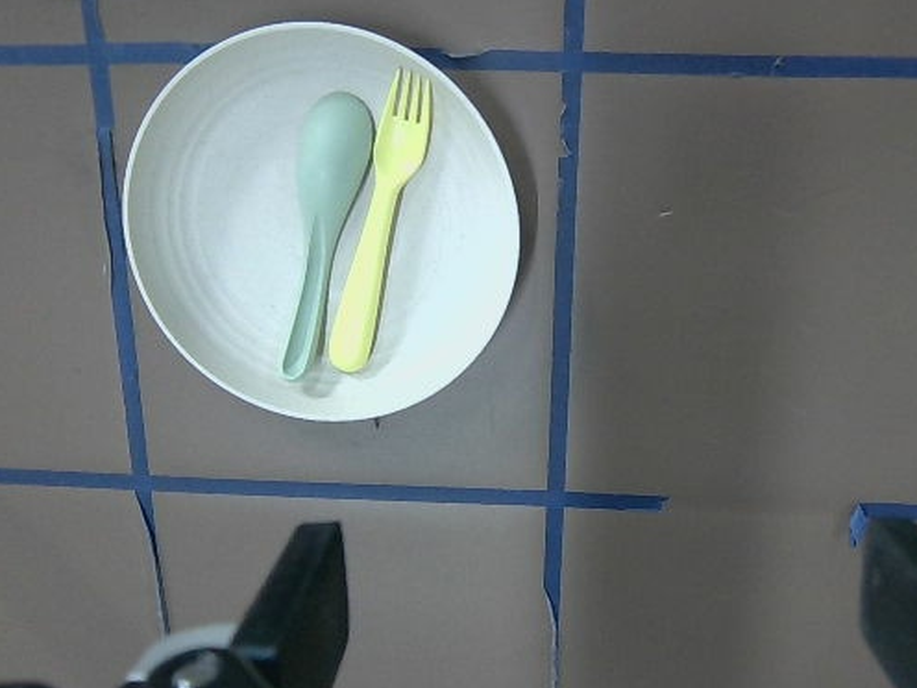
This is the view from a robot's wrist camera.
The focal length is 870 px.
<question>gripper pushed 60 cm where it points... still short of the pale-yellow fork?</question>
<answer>no</answer>
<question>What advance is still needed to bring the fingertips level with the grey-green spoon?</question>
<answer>29.2 cm</answer>
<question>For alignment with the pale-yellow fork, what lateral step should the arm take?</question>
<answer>10.3 cm to the left</answer>
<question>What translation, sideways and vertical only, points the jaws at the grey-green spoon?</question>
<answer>13.0 cm to the left, then 4.3 cm up</answer>
